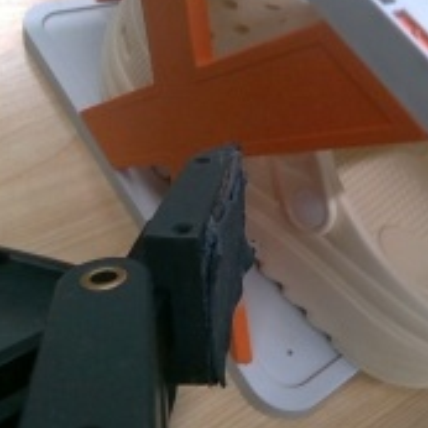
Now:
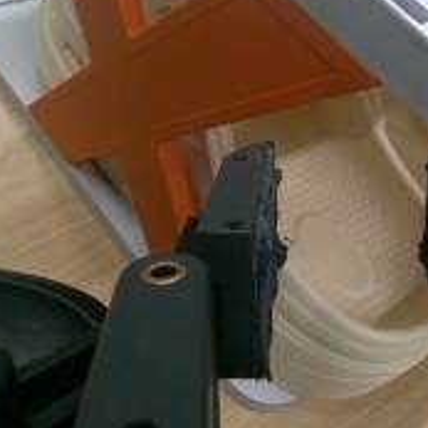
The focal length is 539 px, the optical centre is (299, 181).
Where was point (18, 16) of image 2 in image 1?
[75, 25]
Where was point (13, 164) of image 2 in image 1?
[64, 162]
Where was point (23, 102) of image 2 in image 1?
[76, 107]
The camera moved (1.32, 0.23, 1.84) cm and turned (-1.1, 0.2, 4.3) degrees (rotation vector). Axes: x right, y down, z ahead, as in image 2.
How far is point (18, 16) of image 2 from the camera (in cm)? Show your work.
In image 1: (75, 25)
Lens distortion: small
Without the rotation = (75, 25) rotated by (1.1, -0.2, -4.3) degrees = (60, 31)
Shift in x = 60 - 18 = 42 px
Pixels from centre = 60 - 299 = -239 px
Depth = (focal length * move right - pixels from centre * move ahead) / shift = (539 * 1.32 - (-239) * 1.84) / 42 = (711.48 - (-439.76)) / 42 = 1151.24 / 42 = 27.4 cm
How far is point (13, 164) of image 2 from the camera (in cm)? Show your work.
In image 1: (64, 162)
Lens distortion: small
Without the rotation = (64, 162) rotated by (1.1, -0.2, -4.3) degrees = (60, 169)
Shift in x = 60 - 13 = 47 px
Pixels from centre = 60 - 299 = -239 px
Depth = (focal length * move right - pixels from centre * move ahead) / shift = (539 * 1.32 - (-239) * 1.84) / 47 = (711.48 - (-439.76)) / 47 = 1151.24 / 47 = 24.5 cm
